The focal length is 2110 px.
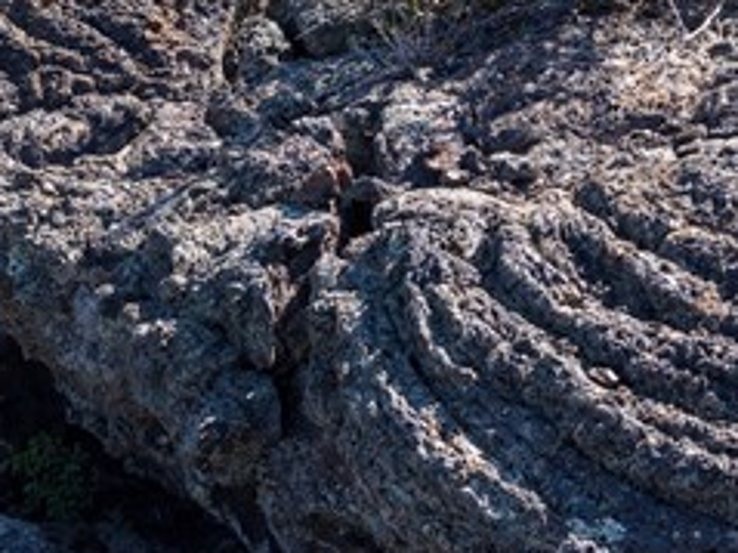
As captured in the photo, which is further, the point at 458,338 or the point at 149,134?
the point at 149,134

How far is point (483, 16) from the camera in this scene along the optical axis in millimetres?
5278

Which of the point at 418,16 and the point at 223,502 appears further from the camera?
the point at 418,16

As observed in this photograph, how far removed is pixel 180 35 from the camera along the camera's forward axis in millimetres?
5664

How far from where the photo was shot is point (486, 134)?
186 inches

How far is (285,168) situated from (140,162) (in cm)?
50

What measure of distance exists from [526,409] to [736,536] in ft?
1.58

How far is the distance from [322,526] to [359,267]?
21.1 inches

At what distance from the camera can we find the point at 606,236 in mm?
4225

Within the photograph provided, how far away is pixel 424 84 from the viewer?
5027mm

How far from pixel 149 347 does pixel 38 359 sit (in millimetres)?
502

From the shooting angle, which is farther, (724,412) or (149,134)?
(149,134)

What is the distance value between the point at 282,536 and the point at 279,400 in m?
0.28

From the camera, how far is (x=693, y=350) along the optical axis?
3.97 meters

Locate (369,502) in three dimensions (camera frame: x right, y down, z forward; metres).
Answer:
(0.00, 0.43, 4.08)

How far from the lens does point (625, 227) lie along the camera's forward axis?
4242 mm

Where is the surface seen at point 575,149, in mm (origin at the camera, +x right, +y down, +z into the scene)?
(442, -271, 4538)

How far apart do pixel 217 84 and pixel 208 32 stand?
24 cm

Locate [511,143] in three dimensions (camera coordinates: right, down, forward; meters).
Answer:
(0.31, -0.29, 4.66)

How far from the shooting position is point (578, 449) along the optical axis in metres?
3.93

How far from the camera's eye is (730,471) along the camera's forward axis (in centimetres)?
378
